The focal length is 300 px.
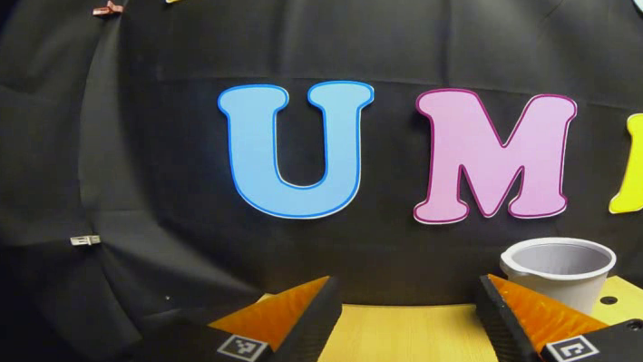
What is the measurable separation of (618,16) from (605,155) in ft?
1.340

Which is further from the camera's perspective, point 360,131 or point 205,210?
point 205,210

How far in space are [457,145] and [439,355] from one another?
49.7cm

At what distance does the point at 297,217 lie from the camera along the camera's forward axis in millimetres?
598

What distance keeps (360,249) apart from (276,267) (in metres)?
0.218

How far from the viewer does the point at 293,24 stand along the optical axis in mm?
513

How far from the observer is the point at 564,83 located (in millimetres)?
397

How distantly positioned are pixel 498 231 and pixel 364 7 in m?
0.603

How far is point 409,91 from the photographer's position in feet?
1.605

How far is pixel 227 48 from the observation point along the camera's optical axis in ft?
1.823

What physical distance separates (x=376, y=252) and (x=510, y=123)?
0.412 m

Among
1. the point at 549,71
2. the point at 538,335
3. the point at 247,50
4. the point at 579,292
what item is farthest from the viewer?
the point at 247,50

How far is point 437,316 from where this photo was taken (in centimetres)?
60.8

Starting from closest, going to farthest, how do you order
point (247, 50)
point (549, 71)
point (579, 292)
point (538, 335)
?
point (538, 335)
point (579, 292)
point (549, 71)
point (247, 50)

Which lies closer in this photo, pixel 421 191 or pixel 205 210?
pixel 421 191

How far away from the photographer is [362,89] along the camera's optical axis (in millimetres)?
505

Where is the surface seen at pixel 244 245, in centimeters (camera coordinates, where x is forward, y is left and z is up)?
(66.6, 19.0, -17.4)

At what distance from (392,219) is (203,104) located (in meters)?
0.490

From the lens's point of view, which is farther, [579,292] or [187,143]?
[187,143]

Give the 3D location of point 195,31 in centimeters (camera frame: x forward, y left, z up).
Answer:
(57.1, 33.6, 38.0)

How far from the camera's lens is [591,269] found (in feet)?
1.176

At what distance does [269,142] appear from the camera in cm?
57.0

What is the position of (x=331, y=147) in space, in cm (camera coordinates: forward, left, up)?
(54.5, -1.8, 7.1)
